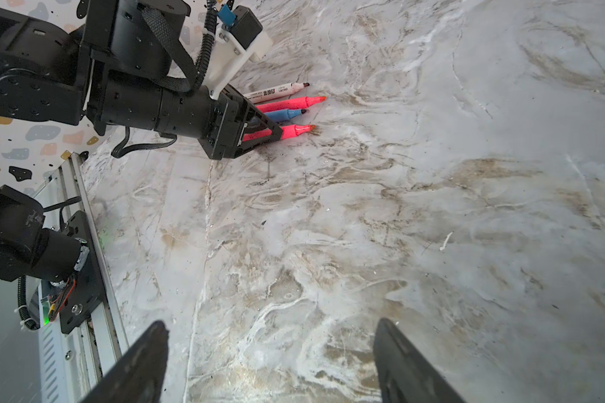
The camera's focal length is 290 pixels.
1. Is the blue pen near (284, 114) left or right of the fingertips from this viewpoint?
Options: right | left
right
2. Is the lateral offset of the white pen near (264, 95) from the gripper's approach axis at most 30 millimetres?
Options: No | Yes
Yes
